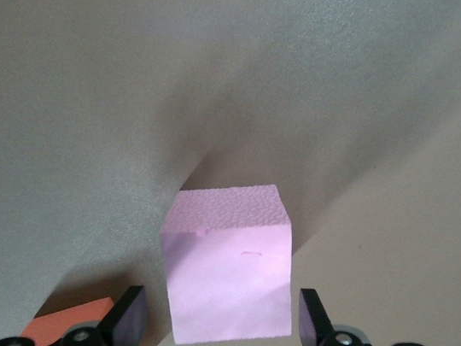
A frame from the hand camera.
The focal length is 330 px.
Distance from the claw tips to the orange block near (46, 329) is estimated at 0.13 m.
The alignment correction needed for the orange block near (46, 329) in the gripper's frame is 0.11 m left and 0.03 m down.
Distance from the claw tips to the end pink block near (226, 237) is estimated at 0.04 m.
